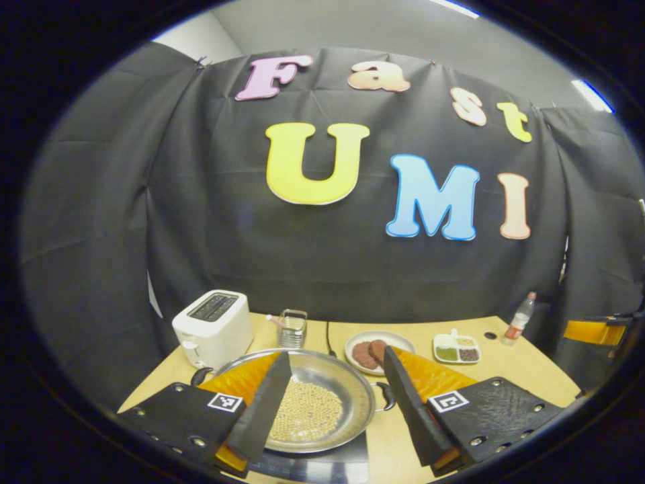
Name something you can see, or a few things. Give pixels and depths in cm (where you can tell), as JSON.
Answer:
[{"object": "pot", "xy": [311, 403], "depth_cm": 31.0}, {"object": "dark induction cooktop", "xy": [318, 464]}, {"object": "handle", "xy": [386, 395]}]

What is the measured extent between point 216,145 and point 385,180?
63.4 centimetres

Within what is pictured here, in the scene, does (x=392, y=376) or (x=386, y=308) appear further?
(x=386, y=308)

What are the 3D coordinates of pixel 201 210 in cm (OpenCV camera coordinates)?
(-45.3, -13.6, 70.4)

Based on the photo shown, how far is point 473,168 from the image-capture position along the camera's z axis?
25.14 inches

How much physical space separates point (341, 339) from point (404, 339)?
0.668 ft

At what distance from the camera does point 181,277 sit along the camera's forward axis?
74.9cm

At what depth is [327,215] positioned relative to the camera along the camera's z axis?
695 millimetres

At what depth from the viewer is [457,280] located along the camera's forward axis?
71.4cm

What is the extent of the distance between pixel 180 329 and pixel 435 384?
47.9 centimetres

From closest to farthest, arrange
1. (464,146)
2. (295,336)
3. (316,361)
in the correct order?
(316,361)
(295,336)
(464,146)

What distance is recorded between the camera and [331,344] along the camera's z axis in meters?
0.594

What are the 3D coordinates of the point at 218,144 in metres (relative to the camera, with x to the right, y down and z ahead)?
(-0.394, -0.411, 0.663)

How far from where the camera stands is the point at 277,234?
2.333ft

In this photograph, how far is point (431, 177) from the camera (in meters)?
0.656

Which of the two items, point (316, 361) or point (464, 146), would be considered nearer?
point (316, 361)

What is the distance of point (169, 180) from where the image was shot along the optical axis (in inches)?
26.99

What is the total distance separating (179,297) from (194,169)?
610mm
